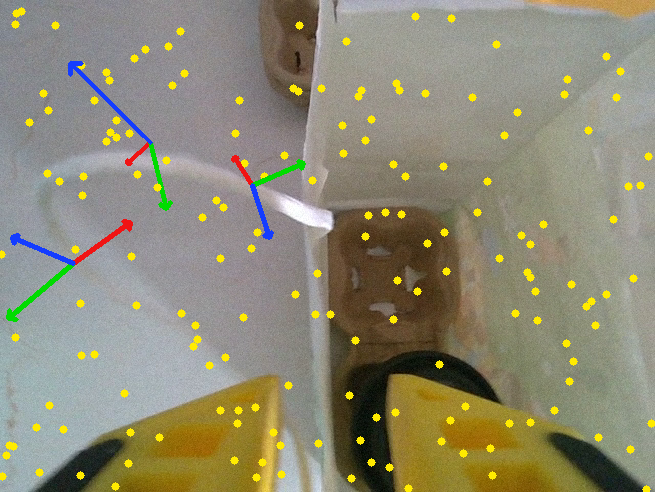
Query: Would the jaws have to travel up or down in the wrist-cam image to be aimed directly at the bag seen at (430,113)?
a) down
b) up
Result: b
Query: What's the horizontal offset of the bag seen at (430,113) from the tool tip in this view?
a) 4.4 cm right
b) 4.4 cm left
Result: a
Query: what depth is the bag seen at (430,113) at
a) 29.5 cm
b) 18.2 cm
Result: b
